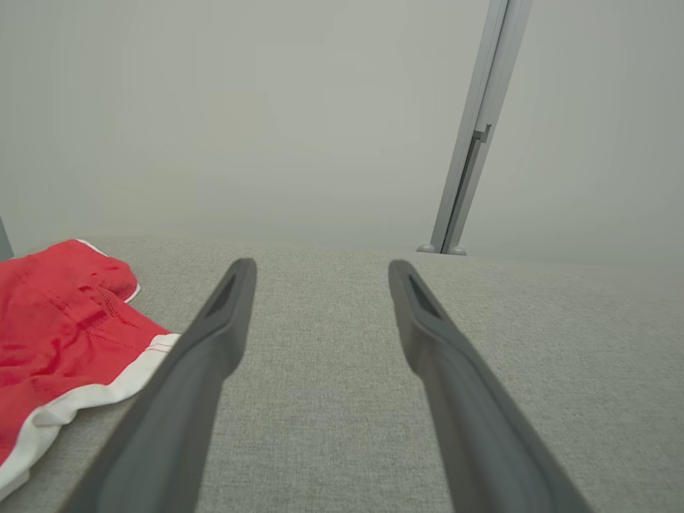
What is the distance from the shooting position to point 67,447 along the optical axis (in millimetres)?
196

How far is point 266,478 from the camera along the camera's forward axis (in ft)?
0.642

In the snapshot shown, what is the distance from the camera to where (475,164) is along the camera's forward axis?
70.4 centimetres

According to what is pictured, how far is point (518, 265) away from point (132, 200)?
2.442 feet

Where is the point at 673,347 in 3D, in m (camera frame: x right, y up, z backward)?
(0.314, -0.086, -0.328)

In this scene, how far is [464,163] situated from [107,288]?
2.127 ft

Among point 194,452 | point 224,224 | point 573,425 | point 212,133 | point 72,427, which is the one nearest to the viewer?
point 194,452

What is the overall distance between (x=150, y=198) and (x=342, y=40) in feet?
1.639

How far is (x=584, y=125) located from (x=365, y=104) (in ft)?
1.403

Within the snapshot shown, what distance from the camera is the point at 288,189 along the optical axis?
0.720 m

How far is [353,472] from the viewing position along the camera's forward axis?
20.3cm

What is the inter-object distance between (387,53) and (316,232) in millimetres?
374

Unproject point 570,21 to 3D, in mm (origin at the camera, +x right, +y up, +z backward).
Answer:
(394, 406, -580)

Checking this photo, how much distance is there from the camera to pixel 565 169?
2.328 ft

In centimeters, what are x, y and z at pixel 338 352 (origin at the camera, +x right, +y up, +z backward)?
(-0.3, -7.6, -28.0)

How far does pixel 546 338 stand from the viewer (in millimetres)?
319

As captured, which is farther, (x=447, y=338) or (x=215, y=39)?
(x=215, y=39)

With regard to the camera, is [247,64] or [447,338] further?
[247,64]

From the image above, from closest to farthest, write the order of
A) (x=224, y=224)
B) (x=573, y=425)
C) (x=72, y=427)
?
(x=72, y=427) → (x=573, y=425) → (x=224, y=224)

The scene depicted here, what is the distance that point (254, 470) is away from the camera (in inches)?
7.83

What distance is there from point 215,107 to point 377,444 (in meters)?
0.638

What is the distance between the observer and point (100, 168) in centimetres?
69.4
